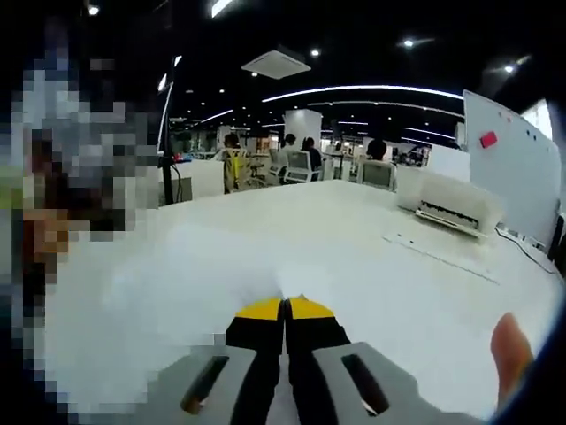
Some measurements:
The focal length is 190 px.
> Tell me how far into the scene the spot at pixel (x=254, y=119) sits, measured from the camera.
Maybe 189.1 inches.
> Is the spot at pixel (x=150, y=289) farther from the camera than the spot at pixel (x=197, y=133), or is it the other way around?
I think the spot at pixel (x=197, y=133).
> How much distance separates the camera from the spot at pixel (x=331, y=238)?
Roughly 12.3 inches from the viewpoint.
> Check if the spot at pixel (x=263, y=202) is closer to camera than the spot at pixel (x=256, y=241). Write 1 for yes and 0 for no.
0
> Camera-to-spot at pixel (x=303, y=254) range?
I'd estimate 10.3 inches.
